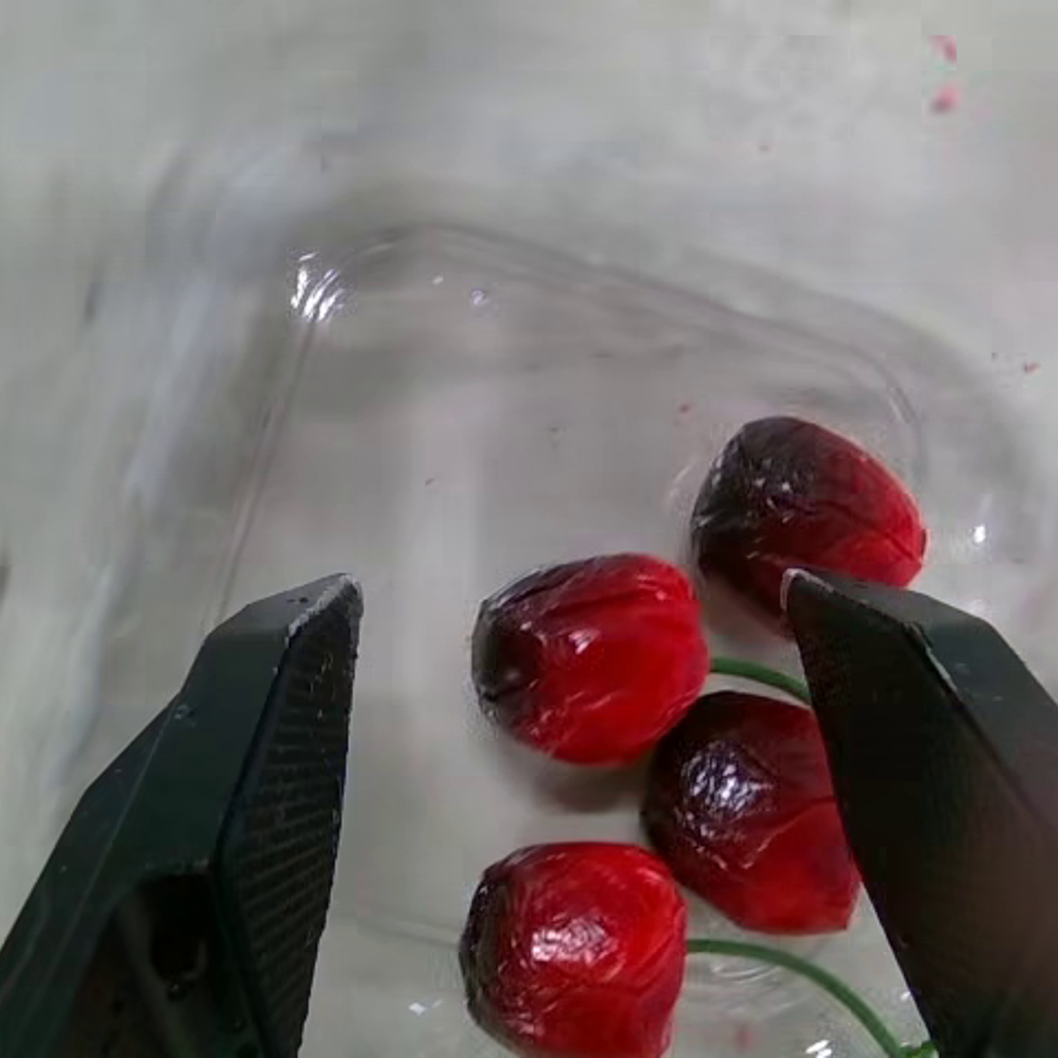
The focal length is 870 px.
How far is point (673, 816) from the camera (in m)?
0.113
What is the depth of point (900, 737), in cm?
7.5
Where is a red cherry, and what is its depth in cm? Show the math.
Position in the image: (574, 931)
Opposite edges: (461, 949), (684, 949)
Apparent size = 684 - 461 = 223 px
Physical size ≈ 2.7 cm
Distance from the camera = focal length × physical size / apparent size = 870 × 2.7 / 223 = 10.5 cm
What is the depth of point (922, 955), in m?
0.074
